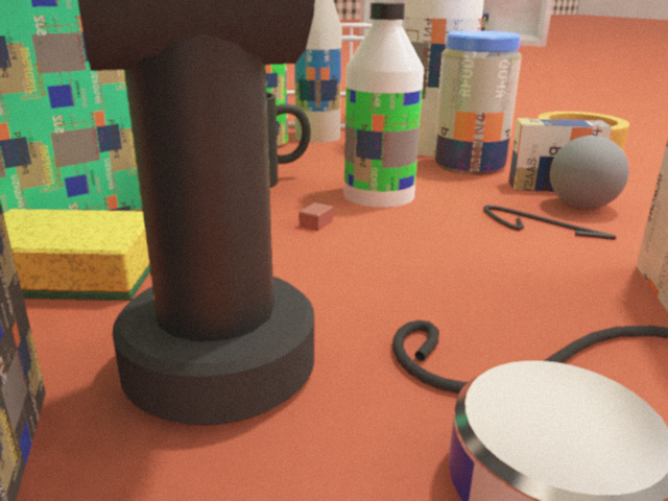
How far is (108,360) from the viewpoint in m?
0.324

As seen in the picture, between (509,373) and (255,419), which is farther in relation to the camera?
(255,419)

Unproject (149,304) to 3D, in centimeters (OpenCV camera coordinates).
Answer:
(-9.7, 2.8, 31.1)

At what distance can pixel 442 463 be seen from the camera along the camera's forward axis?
257 mm

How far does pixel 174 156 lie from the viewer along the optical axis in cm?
24.2

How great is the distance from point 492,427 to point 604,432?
1.68 inches

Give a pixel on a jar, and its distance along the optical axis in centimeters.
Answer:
(476, 101), 60.6 centimeters

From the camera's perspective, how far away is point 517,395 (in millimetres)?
246

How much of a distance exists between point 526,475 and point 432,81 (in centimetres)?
54.6

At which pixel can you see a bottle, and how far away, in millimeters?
(382, 113), 513 millimeters

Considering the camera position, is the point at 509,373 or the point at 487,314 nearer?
the point at 509,373

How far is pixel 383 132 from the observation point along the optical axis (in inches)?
20.47

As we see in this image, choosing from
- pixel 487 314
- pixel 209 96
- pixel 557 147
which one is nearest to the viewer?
pixel 209 96

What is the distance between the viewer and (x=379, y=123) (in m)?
0.517

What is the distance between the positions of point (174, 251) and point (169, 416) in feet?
0.256

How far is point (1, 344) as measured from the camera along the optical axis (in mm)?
237

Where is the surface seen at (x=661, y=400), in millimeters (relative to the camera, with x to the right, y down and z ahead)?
(166, 76, 298)

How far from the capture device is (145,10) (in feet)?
0.684

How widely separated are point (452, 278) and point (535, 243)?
0.101 metres
